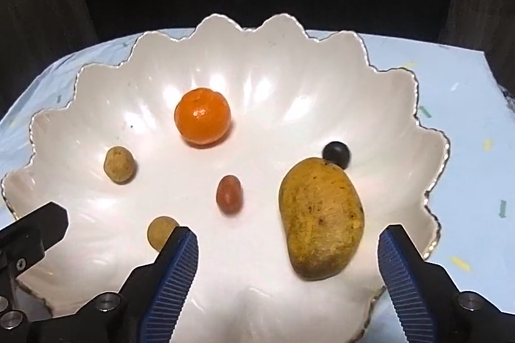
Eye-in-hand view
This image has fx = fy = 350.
Suppose the robot is aiming for the yellow mango but is positioned above the small red fruit at column 230, row 195 by mistake. To fix this, should it move left or right?
Right

If you average the pixel positions of the yellow mango and the orange mandarin at column 201, row 116, is the result to the left or right of the orange mandarin at column 201, row 116?
Right

